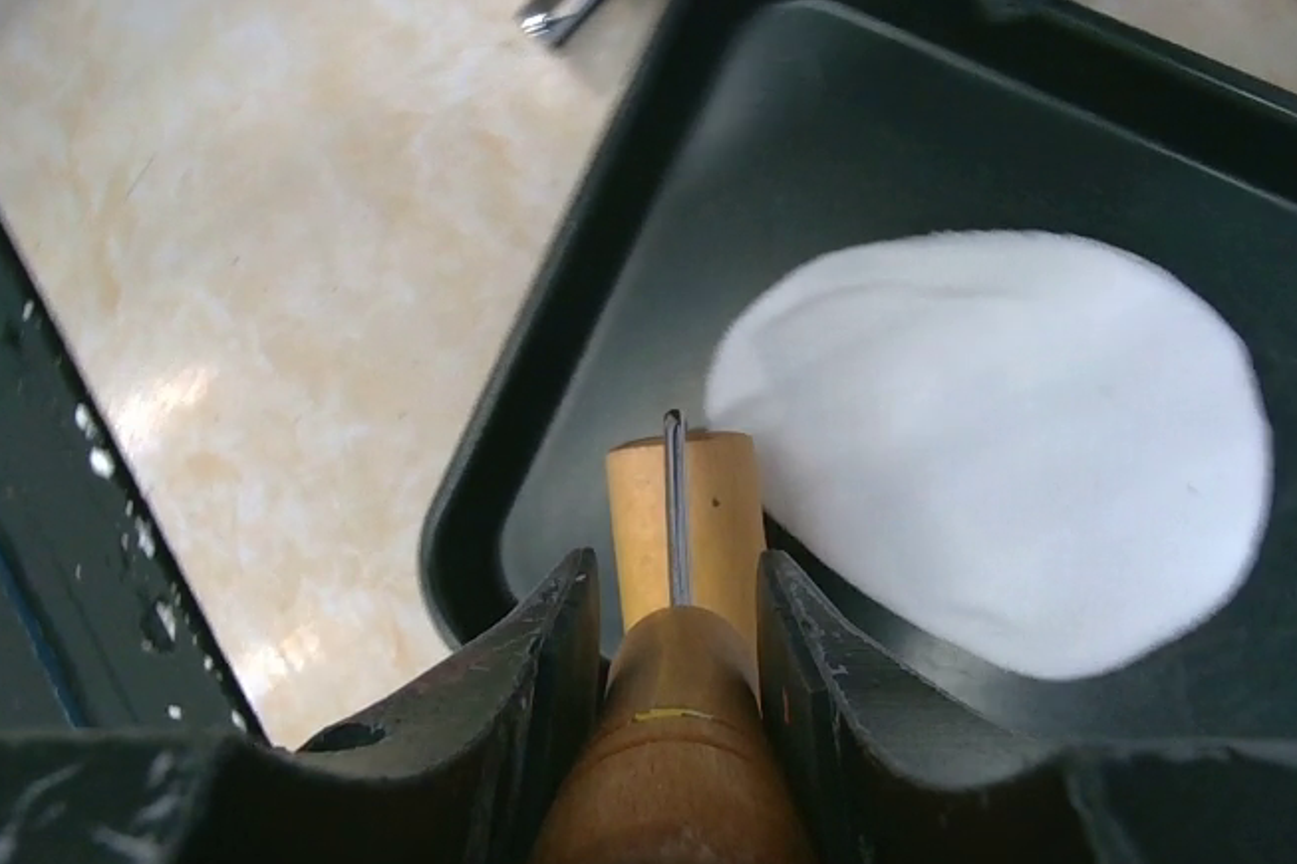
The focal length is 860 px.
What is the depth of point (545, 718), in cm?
7.8
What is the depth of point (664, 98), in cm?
25.6
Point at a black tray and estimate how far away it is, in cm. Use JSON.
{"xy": [843, 118], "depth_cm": 25.2}
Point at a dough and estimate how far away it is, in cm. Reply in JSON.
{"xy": [988, 390], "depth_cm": 23.9}
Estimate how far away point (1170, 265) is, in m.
0.24
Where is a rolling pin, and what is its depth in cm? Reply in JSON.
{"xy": [672, 837], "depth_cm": 7.4}
